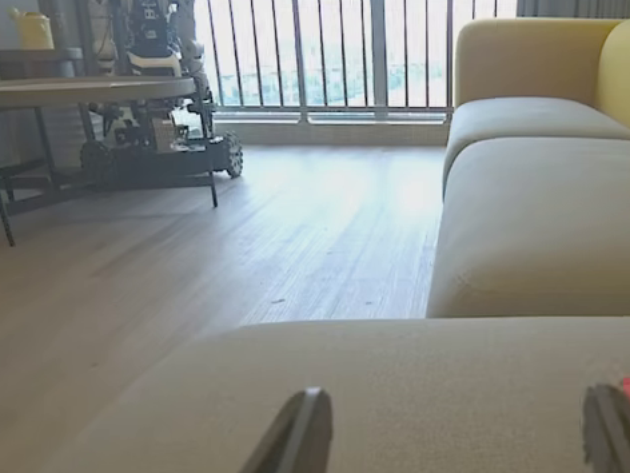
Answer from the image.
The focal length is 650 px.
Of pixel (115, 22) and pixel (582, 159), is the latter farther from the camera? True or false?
false
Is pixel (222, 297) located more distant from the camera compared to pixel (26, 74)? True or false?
false
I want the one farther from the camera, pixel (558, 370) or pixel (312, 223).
Of pixel (558, 370) and pixel (312, 223), the more remote from the camera is pixel (312, 223).
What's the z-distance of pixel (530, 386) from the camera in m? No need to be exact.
The depth of pixel (530, 386) is 0.4 m.
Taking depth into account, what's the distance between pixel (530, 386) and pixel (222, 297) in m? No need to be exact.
Pixel (530, 386) and pixel (222, 297) sit about 1.4 m from each other.
